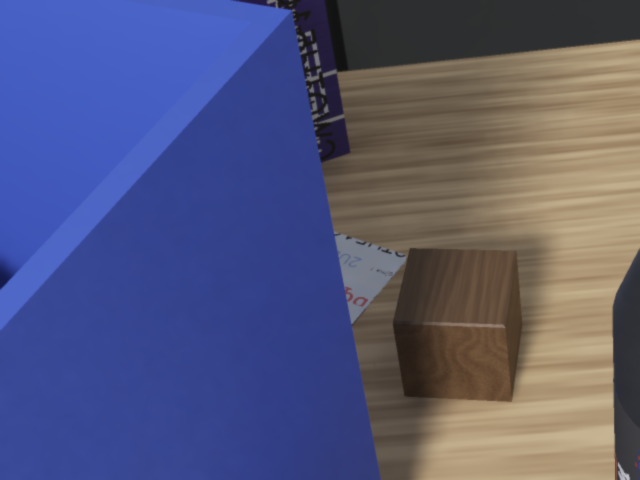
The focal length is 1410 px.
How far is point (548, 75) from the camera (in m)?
0.683
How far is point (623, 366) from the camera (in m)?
0.359
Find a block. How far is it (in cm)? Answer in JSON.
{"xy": [459, 324], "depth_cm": 50.7}
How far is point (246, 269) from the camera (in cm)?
35.2
